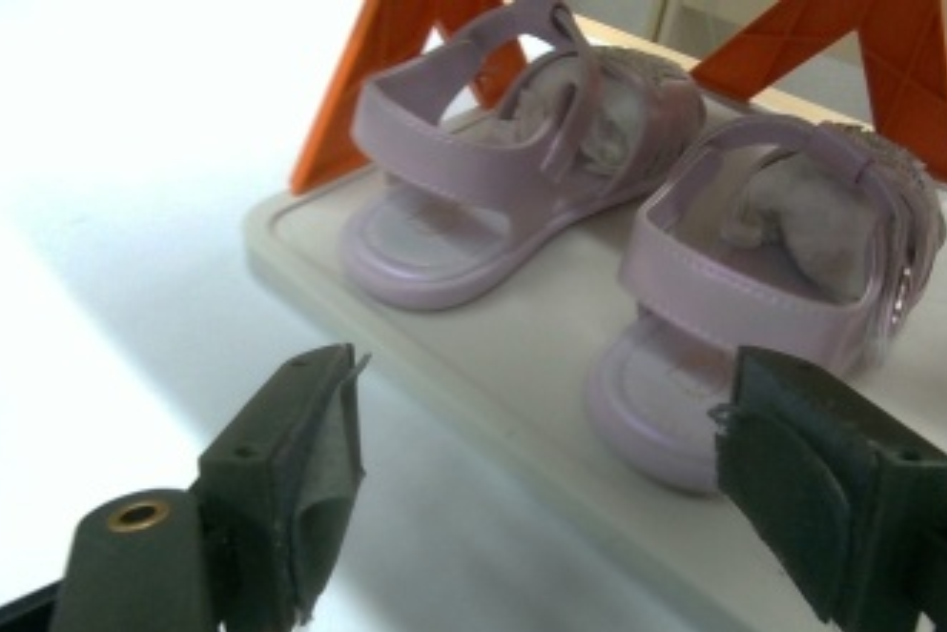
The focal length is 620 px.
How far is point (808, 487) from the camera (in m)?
0.08
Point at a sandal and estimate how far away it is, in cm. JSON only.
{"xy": [630, 118], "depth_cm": 22.9}
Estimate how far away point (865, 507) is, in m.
0.07
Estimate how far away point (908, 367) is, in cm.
20.0
